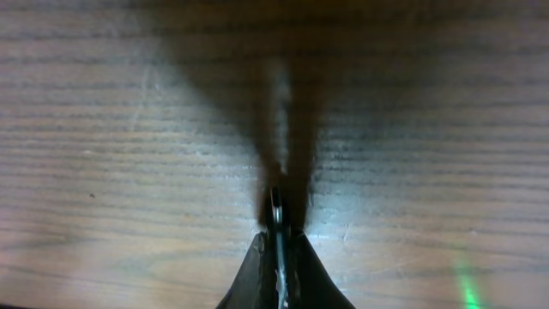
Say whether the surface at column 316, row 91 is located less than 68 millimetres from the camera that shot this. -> Yes
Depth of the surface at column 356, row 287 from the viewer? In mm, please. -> About 139 millimetres
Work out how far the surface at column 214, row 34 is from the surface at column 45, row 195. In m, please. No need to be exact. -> About 0.09 metres
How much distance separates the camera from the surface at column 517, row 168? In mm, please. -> About 64 millimetres
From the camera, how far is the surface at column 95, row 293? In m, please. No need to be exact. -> About 0.20 metres
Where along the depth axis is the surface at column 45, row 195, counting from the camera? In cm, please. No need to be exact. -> About 9 centimetres
